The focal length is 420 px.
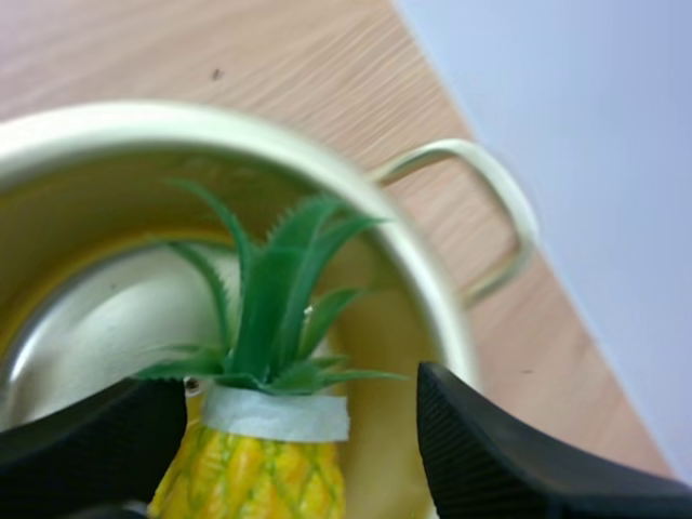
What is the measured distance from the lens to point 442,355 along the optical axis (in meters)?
0.130

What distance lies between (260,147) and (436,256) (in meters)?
0.134

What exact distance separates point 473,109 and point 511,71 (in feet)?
0.110

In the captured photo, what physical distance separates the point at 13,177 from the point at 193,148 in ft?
0.131

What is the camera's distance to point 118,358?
0.516 ft

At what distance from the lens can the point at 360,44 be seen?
0.229 metres

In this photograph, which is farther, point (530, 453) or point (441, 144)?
point (441, 144)

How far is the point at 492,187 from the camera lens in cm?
24.9

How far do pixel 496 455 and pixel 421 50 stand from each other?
0.238 m

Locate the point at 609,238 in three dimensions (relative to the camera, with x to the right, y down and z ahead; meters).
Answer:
(0.140, -0.014, 0.224)

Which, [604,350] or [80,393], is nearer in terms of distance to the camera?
[80,393]

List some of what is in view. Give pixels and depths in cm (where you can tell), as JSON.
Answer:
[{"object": "pot", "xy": [324, 178], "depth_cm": 12.1}, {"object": "pineapple", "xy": [257, 469]}]

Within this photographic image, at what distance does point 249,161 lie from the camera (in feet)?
0.382

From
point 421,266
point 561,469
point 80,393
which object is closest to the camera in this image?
point 561,469

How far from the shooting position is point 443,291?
129 millimetres

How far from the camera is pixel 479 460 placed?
0.071 meters

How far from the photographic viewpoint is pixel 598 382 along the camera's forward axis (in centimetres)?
25.8

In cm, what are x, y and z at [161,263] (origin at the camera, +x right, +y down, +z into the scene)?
(-7.6, 0.0, 16.9)
